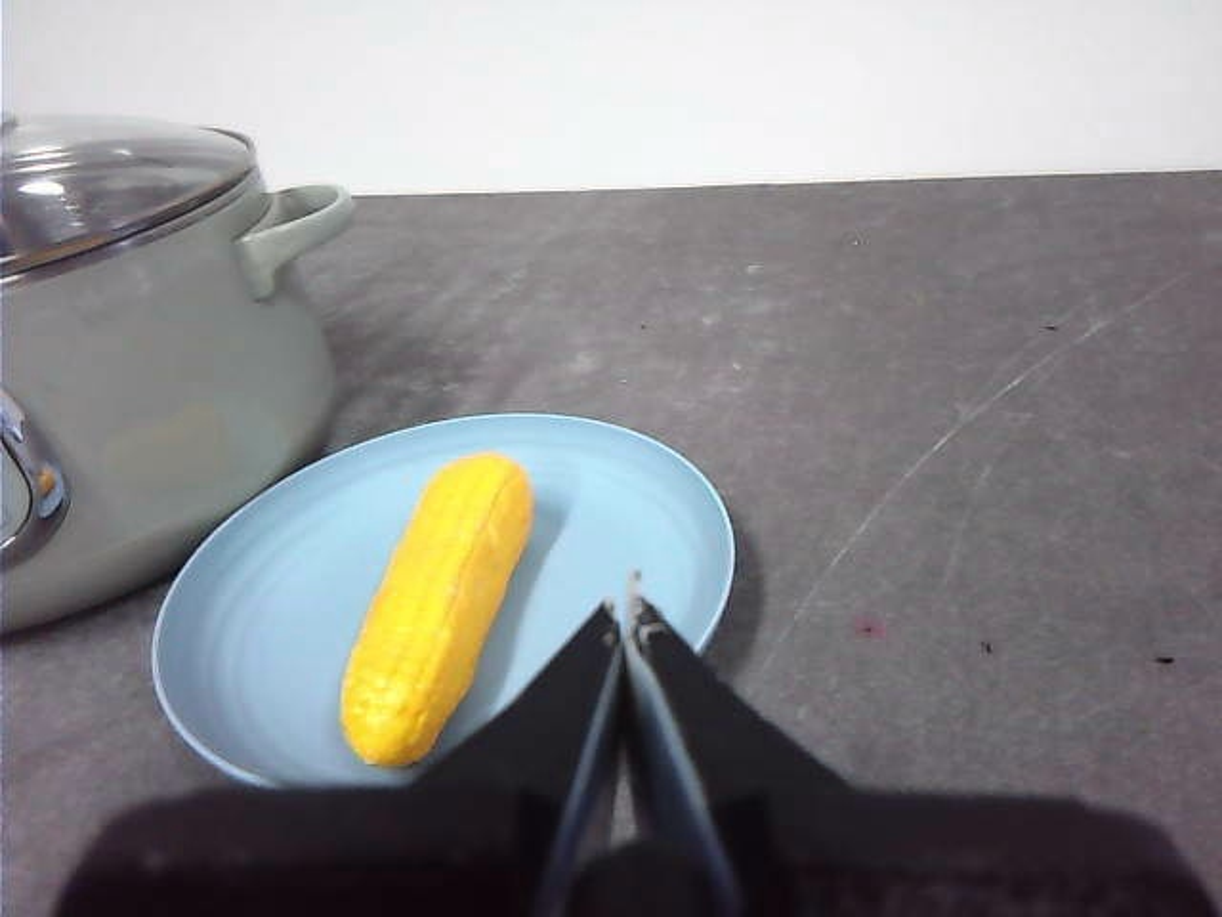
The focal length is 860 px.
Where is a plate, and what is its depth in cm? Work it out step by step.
Pixel: (264, 606)
Edge pixels: (164, 711), (698, 469)
Size in pixels = sqrt((698 - 164)**2 + (711 - 469)**2) = 586 px
Physical size ~ 19.8 cm
Depth = focal length * physical size / size in pixels = 860 * 19.8 / 586 = 29.1 cm
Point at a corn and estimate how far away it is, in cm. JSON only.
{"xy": [413, 660], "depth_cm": 25.4}
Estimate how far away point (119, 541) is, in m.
0.311
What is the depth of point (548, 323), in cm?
53.9
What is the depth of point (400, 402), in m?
0.469
